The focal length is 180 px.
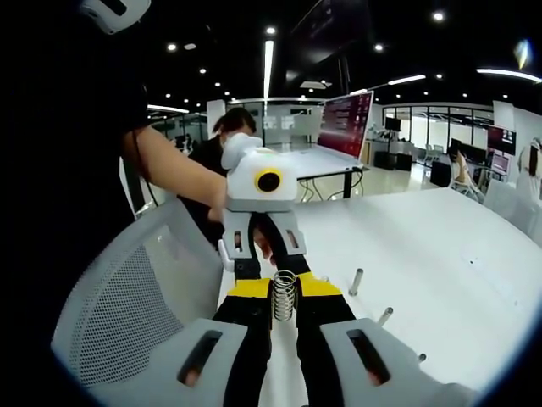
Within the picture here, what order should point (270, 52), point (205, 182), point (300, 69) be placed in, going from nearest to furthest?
1. point (205, 182)
2. point (270, 52)
3. point (300, 69)

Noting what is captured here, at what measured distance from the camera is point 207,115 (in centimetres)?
488.6

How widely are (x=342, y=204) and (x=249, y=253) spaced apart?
52.2 centimetres

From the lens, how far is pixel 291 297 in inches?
4.25

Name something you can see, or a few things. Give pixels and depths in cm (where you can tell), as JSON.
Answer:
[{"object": "mesh chair", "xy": [128, 297]}, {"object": "small steel spring", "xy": [284, 297], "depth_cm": 10.8}]

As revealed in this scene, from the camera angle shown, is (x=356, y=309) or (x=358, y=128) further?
(x=358, y=128)

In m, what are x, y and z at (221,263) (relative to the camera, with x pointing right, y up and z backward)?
(-0.123, -0.138, -0.359)

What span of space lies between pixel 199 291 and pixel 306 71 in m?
4.960

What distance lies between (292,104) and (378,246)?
5633 mm

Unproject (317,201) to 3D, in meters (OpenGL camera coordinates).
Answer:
(0.144, -0.006, -0.656)

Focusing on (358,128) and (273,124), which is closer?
(358,128)

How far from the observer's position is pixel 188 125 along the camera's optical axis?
196.34 inches

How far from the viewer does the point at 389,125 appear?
12.287 ft

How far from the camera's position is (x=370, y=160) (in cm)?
459.0

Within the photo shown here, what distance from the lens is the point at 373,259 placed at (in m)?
0.336

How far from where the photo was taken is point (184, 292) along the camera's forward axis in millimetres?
229

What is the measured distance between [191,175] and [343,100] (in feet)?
1.971

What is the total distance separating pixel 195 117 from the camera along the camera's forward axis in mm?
5005
